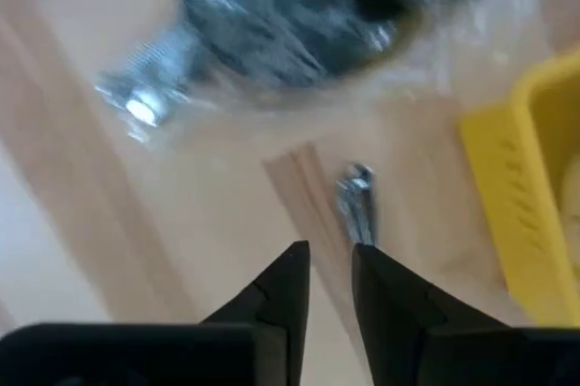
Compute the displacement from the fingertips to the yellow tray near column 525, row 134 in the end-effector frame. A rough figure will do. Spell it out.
Five centimetres to the right; four centimetres up; zero centimetres forward

